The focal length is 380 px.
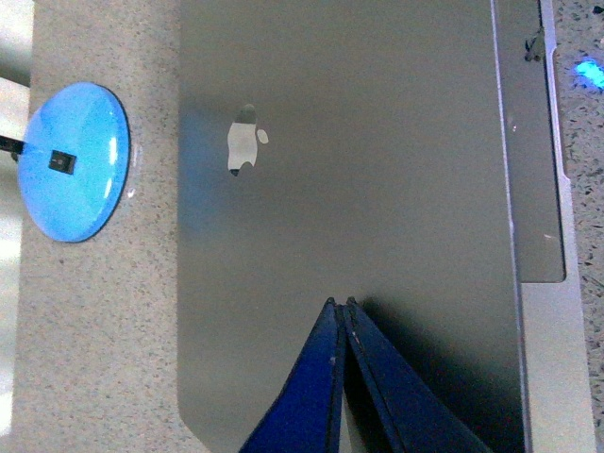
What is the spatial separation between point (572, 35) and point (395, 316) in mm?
150

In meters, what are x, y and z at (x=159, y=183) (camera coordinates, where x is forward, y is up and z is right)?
(0.275, 0.035, -0.105)

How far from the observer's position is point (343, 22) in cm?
10.7

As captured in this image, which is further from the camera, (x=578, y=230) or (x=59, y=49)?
(x=59, y=49)

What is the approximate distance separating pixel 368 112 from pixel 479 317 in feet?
0.189

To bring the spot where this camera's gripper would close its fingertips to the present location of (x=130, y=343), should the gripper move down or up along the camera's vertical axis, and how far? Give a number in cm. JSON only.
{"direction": "down", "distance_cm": 6.2}

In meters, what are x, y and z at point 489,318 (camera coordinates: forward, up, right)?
(0.076, -0.017, 0.038)

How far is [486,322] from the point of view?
0.076 m

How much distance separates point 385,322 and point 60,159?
0.285 m

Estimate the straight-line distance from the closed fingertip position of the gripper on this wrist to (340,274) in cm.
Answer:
1.1

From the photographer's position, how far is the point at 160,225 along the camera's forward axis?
10.63 inches

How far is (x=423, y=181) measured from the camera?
0.289 feet

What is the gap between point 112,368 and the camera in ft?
0.937

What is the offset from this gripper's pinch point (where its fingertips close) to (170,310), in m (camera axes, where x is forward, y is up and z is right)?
(0.157, -0.033, -0.099)

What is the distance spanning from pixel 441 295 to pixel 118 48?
34.0 centimetres

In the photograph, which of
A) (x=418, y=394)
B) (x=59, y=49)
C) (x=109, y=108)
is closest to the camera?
(x=418, y=394)

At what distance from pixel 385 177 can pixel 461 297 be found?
0.034m

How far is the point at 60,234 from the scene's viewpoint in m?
0.314

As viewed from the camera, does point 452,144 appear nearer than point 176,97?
Yes

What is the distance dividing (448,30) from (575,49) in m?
0.110

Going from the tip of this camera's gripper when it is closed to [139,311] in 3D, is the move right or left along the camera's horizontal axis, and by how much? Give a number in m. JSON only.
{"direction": "left", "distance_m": 0.128}

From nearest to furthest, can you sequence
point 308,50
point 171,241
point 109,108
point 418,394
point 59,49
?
1. point 418,394
2. point 308,50
3. point 171,241
4. point 109,108
5. point 59,49

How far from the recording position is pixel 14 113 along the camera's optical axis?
0.380 metres

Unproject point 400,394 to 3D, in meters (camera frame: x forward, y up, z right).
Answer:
(0.066, -0.029, 0.017)

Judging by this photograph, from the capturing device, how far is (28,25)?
39.3cm

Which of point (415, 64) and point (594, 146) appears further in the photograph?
point (594, 146)

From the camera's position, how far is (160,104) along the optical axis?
11.08 inches
